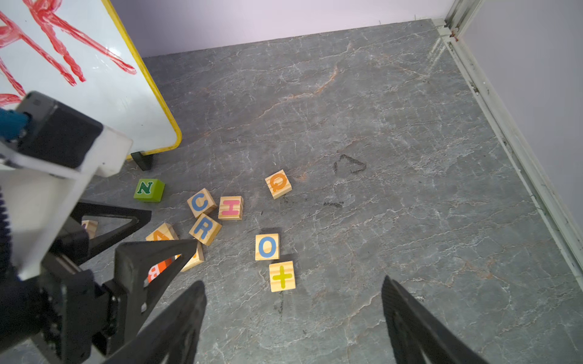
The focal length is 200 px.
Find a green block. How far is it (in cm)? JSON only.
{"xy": [150, 187], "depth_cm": 30.0}
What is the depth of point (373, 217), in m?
0.28
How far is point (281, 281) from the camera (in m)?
0.25
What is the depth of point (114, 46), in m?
0.24
